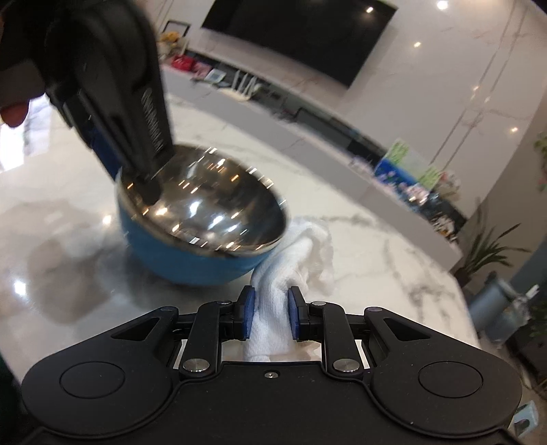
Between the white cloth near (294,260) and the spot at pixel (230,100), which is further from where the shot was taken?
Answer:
The spot at pixel (230,100).
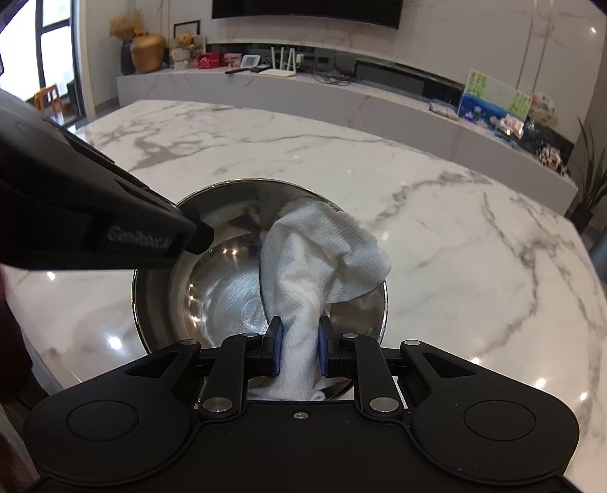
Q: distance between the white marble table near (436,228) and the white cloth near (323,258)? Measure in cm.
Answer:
22.4 cm.
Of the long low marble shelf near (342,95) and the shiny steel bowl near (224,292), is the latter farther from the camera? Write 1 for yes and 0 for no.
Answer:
0
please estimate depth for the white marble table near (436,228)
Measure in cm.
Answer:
30.7 cm.
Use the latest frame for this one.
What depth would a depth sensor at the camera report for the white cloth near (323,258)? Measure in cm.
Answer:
14.3 cm.
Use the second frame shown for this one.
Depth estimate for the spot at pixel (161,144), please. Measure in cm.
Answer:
41.0 cm.
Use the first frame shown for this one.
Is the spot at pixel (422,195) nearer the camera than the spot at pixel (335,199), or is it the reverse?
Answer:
The spot at pixel (335,199).
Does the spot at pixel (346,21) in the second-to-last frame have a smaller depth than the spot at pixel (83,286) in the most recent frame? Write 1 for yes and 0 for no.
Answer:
0
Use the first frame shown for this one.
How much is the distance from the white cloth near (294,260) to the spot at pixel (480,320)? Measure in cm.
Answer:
180.5 cm.
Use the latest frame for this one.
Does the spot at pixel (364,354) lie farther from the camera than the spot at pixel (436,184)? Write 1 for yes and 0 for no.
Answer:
0
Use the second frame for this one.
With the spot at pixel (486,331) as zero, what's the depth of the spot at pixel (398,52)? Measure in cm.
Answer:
96.8 cm.
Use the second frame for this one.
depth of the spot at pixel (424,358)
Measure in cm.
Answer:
7.8 cm.
